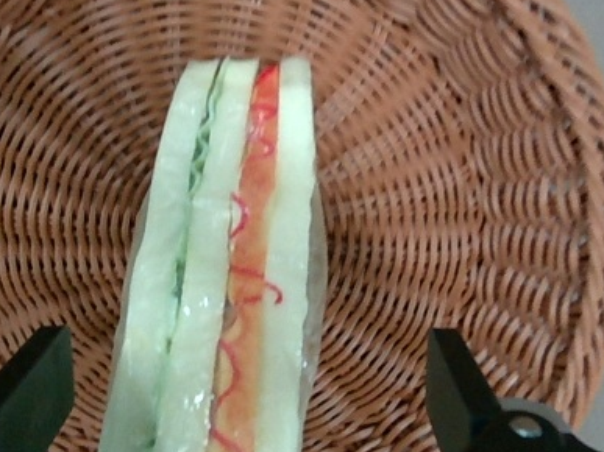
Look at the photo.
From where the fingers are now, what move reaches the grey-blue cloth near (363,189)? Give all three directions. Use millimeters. Can't see any grey-blue cloth
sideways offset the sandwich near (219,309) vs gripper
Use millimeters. Left: 9 mm
